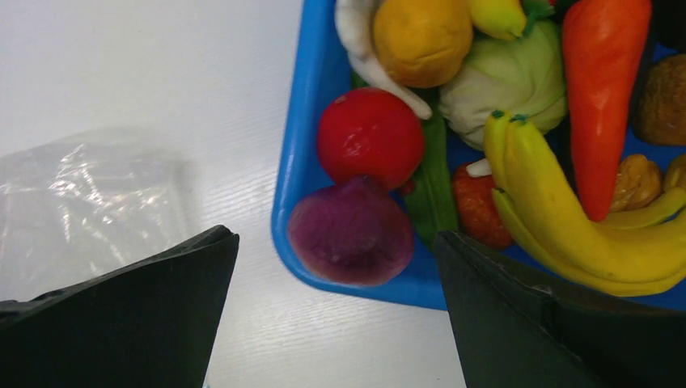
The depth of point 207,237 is 5.0 inches.
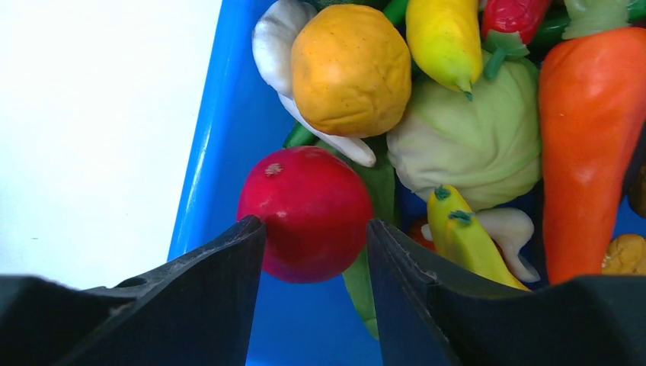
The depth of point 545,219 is 6.7 inches.
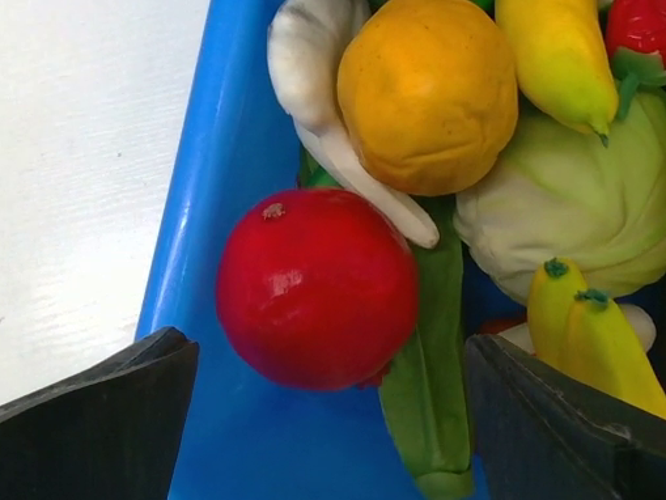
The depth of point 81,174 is 12.8 inches.
